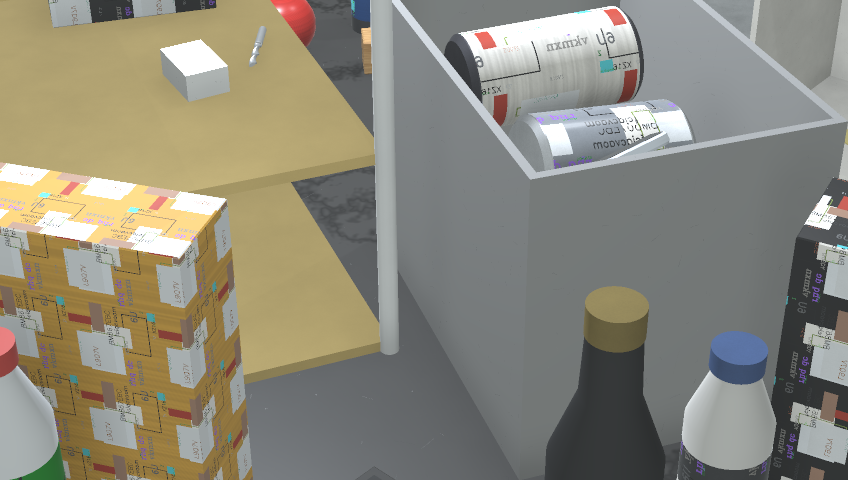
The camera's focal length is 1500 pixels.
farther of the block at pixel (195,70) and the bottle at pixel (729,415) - The block.
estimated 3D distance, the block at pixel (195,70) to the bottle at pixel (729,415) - 0.45 meters.
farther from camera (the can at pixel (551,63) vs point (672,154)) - The can at pixel (551,63).
